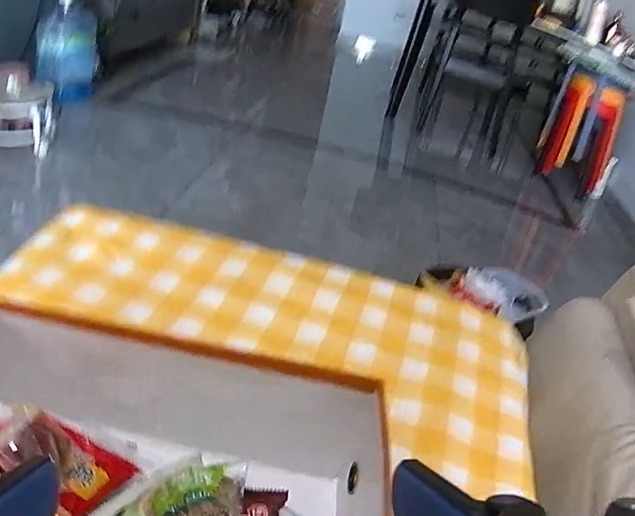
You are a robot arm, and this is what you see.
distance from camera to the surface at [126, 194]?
1.63 m
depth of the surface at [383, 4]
4.35 m
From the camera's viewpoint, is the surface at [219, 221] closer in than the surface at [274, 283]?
no
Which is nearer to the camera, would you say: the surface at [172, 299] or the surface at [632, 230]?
the surface at [172, 299]
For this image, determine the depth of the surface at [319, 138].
2.40 m
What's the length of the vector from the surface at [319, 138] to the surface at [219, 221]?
0.93 m
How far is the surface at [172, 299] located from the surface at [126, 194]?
1.16 m
